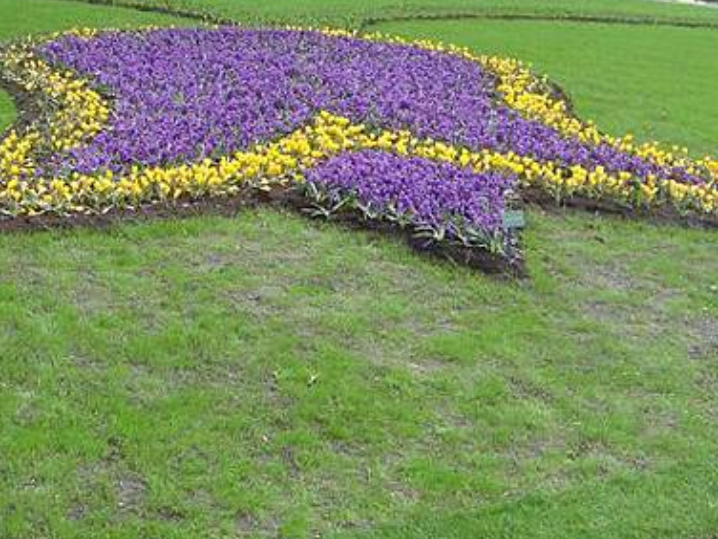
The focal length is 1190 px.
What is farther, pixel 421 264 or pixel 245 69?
pixel 245 69

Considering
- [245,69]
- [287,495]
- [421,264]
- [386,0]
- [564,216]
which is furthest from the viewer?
[386,0]

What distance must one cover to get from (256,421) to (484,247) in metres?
2.16

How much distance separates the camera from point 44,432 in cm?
432

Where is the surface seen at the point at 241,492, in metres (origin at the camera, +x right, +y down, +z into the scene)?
(-0.40, 0.76, 4.10)

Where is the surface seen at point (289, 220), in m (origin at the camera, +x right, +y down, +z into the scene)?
(-0.39, -0.28, 6.71)

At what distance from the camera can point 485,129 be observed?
8627mm

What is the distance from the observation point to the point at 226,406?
4677 mm

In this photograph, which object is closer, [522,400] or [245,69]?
[522,400]

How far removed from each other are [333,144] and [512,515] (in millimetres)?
4014

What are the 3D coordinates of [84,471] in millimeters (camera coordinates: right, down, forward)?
(-954, 701, 4139)

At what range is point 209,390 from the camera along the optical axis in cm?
478

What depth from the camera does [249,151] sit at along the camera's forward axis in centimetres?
770

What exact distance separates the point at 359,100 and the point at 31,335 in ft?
14.8

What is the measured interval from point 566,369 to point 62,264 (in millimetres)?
2493

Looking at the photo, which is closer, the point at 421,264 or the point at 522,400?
the point at 522,400

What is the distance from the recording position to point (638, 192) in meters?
7.70

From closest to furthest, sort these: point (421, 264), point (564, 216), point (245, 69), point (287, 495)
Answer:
point (287, 495) < point (421, 264) < point (564, 216) < point (245, 69)

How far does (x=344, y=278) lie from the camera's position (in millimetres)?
5994

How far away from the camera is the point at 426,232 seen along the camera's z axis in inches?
253

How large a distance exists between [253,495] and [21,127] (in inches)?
198

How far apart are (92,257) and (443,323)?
5.95ft

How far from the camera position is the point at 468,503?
13.6ft
